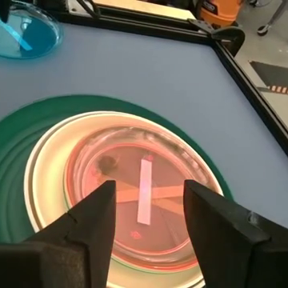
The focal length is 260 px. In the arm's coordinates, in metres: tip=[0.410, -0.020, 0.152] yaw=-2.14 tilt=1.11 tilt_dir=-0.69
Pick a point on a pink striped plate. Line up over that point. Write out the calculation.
Pink striped plate: pixel (141, 188)
Going straight down, the gripper lands at: (94, 286)
Offset right in the image: about 0.036 m
Offset up in the image: about 0.081 m
Image right, in the arm's axes = (cos(yaw), sin(yaw)) = (cos(-2.14), sin(-2.14)) = (-0.539, -0.842)
Image up, in the arm's axes = (-sin(yaw), cos(yaw)) = (0.842, -0.539)
Move = offset right * image right + offset up * image up = 0.036 * (-0.539, -0.842) + 0.081 * (0.842, -0.539) = (0.049, -0.074) m
New position = tip + move = (0.410, -0.020) + (0.049, -0.074) = (0.459, -0.094) m
Distance to move = sqrt(0.049^2 + (-0.074)^2) = 0.089 m
Lined up to begin with (within 0.02 m)? 0.089 >= 0.02, so no
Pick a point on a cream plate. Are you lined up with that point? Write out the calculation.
Cream plate: pixel (46, 173)
Going straight down, the gripper lands at: (94, 286)
Offset right in the image: about -0.054 m
Offset up in the image: about 0.072 m
Image right, in the arm's axes = (cos(yaw), sin(yaw)) = (cos(-2.14), sin(-2.14)) = (-0.539, -0.842)
Image up, in the arm's axes = (-sin(yaw), cos(yaw)) = (0.842, -0.539)
Move = offset right * image right + offset up * image up = -0.054 * (-0.539, -0.842) + 0.072 * (0.842, -0.539) = (0.090, 0.007) m
New position = tip + move = (0.410, -0.020) + (0.090, 0.007) = (0.500, -0.013) m
Distance to move = sqrt(0.090^2 + 0.007^2) = 0.090 m
Lined up (within 0.02 m)? 0.090 >= 0.02, so no
